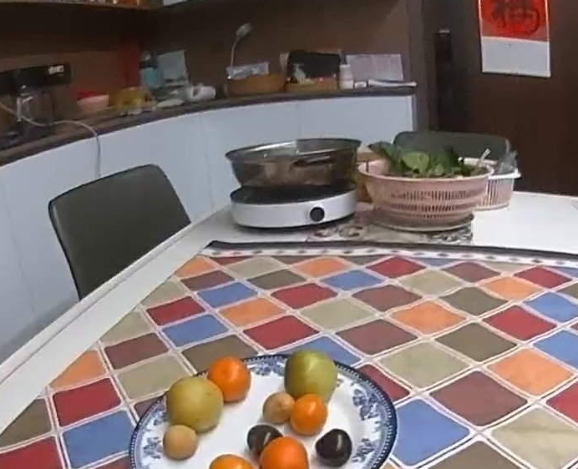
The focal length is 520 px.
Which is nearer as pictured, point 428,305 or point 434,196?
point 428,305

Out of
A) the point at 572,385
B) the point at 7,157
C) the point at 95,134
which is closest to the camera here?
the point at 572,385

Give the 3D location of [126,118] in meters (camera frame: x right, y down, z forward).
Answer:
(-0.558, -0.433, 1.728)

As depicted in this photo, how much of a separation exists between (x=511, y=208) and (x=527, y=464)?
82.5cm

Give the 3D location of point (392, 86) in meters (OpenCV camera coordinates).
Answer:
(0.414, -0.637, 2.073)

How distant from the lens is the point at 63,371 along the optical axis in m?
0.539

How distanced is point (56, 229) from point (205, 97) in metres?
1.490

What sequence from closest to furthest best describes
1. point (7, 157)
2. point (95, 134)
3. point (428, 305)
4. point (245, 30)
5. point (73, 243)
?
point (428, 305) → point (73, 243) → point (7, 157) → point (95, 134) → point (245, 30)

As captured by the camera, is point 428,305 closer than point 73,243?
Yes

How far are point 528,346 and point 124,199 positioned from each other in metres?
0.901

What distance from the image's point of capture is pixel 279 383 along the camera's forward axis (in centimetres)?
45.9

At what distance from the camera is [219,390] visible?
1.350ft

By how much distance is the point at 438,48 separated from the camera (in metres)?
2.293

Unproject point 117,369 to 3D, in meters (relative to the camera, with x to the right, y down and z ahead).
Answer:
(-0.190, 0.141, 0.531)

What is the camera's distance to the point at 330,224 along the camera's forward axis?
3.229ft

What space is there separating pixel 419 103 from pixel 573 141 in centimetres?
80.2

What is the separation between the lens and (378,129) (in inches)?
80.53

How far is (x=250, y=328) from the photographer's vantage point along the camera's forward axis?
59.3 centimetres

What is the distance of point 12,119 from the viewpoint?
161.7 cm

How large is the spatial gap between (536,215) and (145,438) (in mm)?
901

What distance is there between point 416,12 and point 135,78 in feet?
4.405

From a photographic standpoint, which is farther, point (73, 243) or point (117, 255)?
point (117, 255)

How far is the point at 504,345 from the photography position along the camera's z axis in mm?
497
